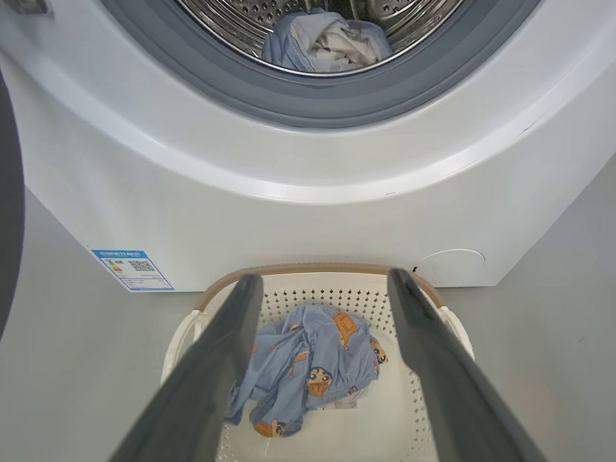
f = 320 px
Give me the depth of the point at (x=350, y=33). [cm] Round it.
It's about 38 cm away.
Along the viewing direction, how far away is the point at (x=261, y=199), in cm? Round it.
Depth: 33 cm.
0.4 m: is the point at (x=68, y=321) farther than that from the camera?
yes
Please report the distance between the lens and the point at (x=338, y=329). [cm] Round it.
Roughly 42 cm from the viewpoint.
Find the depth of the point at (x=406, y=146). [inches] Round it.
It's about 12 in away.
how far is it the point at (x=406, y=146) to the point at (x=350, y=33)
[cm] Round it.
Best guess: 18 cm.
